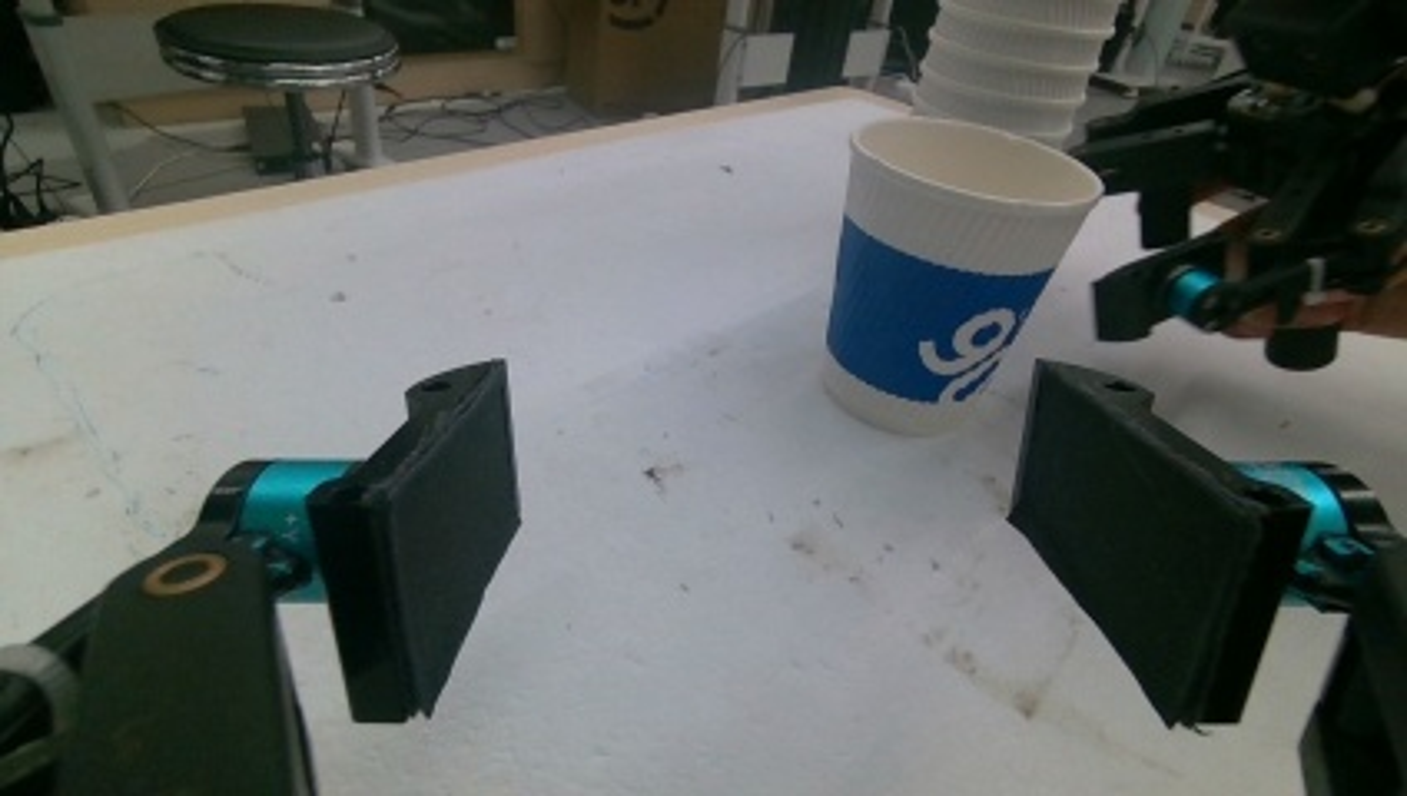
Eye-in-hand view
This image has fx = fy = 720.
* **the blue-banded top cup_width:** 6.4 centimeters
* **the blue-banded top cup depth estimate:** 20.3 centimeters
* **the blue-banded top cup actual length:** 10.6 centimeters
